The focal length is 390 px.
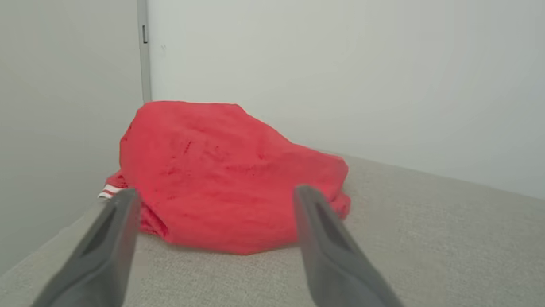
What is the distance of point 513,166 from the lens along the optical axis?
0.679 meters

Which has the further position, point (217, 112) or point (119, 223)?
point (217, 112)

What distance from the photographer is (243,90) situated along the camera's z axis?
2.618 ft

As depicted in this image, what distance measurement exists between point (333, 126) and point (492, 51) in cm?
27.8

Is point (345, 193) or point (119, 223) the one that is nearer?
point (119, 223)

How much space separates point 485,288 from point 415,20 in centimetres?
47.1

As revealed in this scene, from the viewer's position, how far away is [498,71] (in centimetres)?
64.1

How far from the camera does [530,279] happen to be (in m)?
0.325

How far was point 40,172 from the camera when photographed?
25.99 inches

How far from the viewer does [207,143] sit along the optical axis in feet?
1.272

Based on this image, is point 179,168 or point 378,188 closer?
point 179,168

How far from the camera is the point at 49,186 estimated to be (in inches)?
26.93

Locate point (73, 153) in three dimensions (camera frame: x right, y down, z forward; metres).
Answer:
(-0.385, 0.000, 0.719)

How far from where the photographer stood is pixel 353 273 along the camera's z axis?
0.075 meters

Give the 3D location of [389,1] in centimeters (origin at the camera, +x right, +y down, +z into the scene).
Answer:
(18.7, -24.6, 65.7)

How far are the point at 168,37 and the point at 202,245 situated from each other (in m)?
0.608

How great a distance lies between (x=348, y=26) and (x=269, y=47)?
147 mm

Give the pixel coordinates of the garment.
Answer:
(225, 176)
